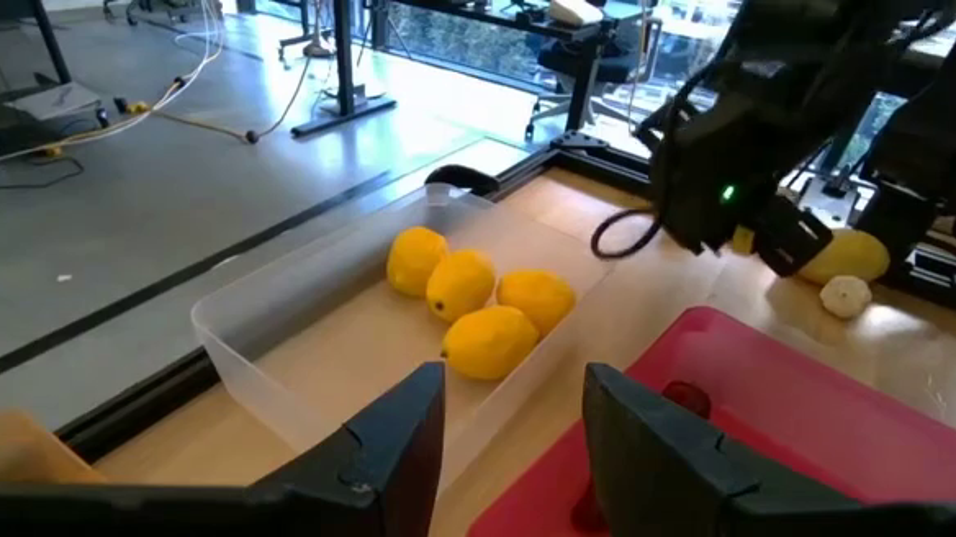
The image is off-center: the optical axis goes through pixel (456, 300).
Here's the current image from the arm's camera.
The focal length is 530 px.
Q: Find the displacement vector from the gripper fingertips to the lemon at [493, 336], in centimeters, with components along the camera axes, x right, y down, z forward.
A: (1.5, 0.7, 25.9)
